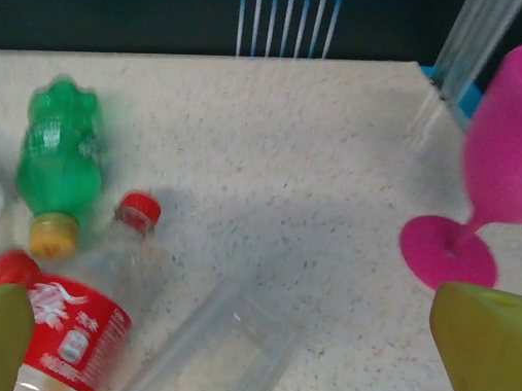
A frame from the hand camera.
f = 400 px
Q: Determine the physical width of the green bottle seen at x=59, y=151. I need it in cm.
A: The green bottle seen at x=59, y=151 is roughly 5.6 centimetres across.
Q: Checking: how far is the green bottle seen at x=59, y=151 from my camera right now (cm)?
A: In camera coordinates, the green bottle seen at x=59, y=151 has a depth of 28.9 centimetres.
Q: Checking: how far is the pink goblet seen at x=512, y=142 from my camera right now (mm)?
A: The pink goblet seen at x=512, y=142 is at a depth of 207 millimetres.
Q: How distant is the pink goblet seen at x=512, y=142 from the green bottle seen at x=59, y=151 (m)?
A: The pink goblet seen at x=512, y=142 lies at a distance from the green bottle seen at x=59, y=151 of about 0.281 metres.
